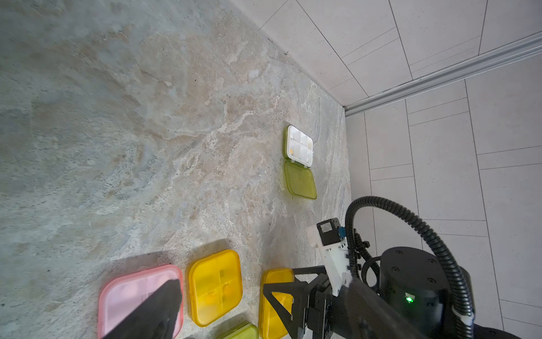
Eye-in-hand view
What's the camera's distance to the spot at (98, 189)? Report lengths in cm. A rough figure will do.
Roughly 17 centimeters.
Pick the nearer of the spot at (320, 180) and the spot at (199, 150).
Closer: the spot at (199, 150)
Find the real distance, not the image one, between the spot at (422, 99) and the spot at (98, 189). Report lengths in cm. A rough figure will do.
Close to 77 centimeters.
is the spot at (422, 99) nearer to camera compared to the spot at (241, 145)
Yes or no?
no
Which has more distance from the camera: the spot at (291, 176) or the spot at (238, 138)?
The more distant is the spot at (291, 176).
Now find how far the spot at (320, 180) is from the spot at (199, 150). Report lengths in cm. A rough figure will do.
Around 33 centimeters.
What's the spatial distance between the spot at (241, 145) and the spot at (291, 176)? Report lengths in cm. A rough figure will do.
I get 13 centimeters.
